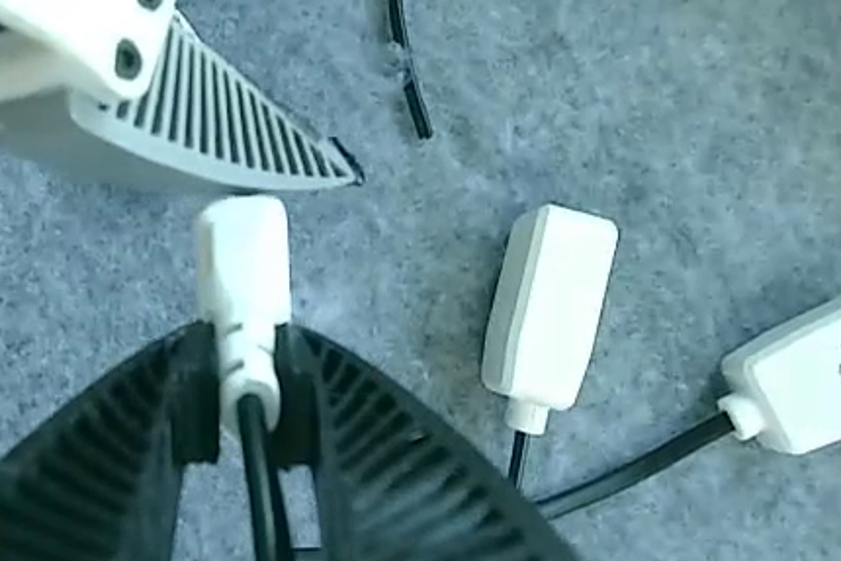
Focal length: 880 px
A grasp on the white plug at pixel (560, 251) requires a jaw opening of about 26 mm.
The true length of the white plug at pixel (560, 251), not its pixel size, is 57 mm.
